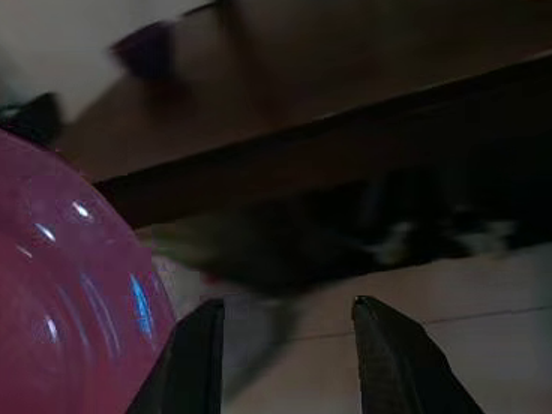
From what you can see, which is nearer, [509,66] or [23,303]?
[23,303]

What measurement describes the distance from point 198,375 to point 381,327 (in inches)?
1.33

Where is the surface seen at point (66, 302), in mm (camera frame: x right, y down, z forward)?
(-66, 30, 186)

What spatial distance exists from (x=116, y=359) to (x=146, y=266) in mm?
31

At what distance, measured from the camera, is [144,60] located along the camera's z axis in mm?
800

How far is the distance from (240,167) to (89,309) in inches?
12.09

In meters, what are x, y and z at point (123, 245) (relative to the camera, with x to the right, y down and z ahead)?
(-0.049, 0.012, 0.193)

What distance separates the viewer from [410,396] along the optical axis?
0.082 metres

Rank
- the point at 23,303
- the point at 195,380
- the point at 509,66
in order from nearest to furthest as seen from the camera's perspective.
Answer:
the point at 195,380, the point at 23,303, the point at 509,66

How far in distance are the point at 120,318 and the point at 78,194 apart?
4.5 centimetres

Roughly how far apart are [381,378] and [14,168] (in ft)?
0.488

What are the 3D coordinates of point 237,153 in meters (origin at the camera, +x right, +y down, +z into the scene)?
(-0.031, -0.041, 0.479)

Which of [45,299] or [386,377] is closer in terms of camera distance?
[386,377]

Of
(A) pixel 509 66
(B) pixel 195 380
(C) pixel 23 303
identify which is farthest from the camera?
(A) pixel 509 66

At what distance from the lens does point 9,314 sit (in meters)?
0.181

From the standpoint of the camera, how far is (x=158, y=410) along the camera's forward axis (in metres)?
0.076

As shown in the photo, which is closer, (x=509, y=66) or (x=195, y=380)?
(x=195, y=380)

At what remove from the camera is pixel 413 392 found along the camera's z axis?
0.083 meters

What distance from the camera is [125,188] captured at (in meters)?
0.521

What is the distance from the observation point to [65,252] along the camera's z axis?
0.626 ft

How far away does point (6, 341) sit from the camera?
0.581ft

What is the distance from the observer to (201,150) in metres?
0.490

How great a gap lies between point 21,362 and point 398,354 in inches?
5.11
